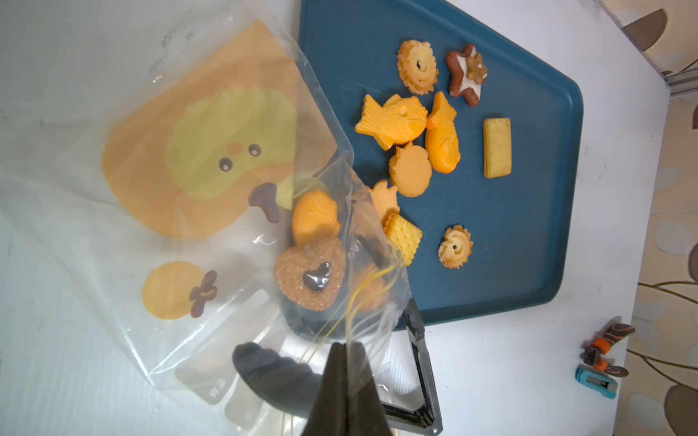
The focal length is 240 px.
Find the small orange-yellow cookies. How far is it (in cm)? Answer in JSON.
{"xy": [393, 121], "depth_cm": 18.6}
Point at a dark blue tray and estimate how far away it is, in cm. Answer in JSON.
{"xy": [529, 226], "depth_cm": 30.0}
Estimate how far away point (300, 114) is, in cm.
16.9
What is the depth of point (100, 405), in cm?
14.1
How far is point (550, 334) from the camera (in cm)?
35.3
